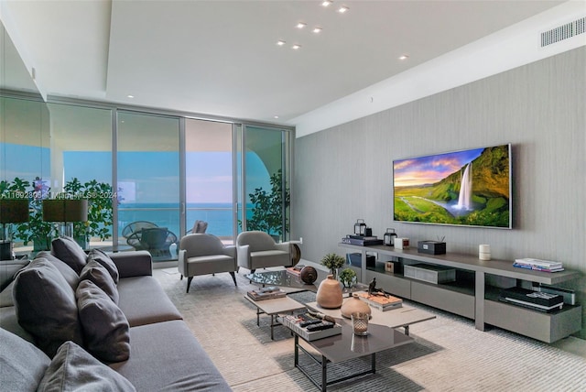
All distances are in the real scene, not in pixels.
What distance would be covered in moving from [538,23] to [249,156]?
16.8ft

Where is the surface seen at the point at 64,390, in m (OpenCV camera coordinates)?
(-0.65, 0.56, 0.94)

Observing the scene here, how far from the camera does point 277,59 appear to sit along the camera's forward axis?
377cm

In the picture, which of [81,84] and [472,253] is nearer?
[472,253]

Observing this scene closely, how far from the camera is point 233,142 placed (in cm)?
687

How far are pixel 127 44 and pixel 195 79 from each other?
1.10 metres

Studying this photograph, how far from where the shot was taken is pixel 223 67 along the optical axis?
4.00 meters

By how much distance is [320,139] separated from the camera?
21.3 feet

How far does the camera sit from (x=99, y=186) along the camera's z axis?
570cm

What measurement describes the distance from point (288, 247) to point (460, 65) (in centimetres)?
353

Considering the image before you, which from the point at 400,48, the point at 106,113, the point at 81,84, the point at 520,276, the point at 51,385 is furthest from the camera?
the point at 106,113

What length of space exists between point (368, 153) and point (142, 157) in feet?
13.3

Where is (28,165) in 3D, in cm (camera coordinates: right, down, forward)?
(-256, -30, 319)

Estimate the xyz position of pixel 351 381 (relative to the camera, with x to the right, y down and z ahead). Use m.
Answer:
(0.40, 1.28, 2.28)

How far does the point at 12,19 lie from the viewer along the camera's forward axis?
10.0 ft

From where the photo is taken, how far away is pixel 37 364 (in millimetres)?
1179

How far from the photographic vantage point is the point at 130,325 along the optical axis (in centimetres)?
225

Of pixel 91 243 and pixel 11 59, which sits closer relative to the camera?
pixel 11 59

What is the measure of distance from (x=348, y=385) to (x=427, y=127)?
132 inches

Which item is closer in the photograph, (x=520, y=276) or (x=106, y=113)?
(x=520, y=276)

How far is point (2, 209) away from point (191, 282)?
2.88 metres

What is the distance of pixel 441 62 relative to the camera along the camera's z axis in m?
4.07

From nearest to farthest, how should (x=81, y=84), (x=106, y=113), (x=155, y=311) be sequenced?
(x=155, y=311), (x=81, y=84), (x=106, y=113)
